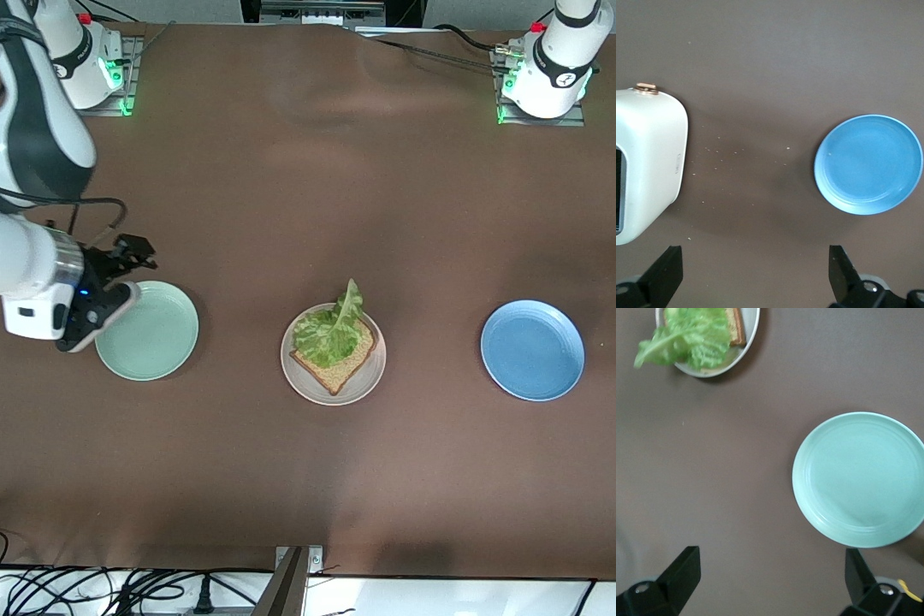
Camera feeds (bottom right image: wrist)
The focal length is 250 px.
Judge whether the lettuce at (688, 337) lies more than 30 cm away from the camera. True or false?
True
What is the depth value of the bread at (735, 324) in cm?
39.1
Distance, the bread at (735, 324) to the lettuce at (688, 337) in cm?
7.8
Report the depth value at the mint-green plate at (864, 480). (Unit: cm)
36.0
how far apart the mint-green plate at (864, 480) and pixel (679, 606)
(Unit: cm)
30.3
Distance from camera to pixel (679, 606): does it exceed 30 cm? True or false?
False
